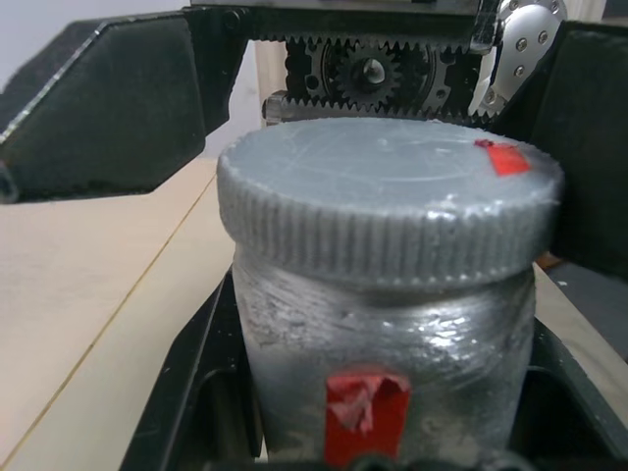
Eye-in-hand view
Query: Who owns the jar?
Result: Can't tell from the photo.
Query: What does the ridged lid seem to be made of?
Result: It looks like it's made of plastic.
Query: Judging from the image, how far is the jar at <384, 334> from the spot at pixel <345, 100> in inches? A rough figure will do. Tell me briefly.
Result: Looks like 3 in.
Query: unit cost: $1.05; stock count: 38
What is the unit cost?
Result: $1.05
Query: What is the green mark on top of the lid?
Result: The mark is red, not green.
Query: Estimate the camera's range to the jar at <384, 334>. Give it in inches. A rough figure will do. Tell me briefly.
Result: Maybe 2 in.
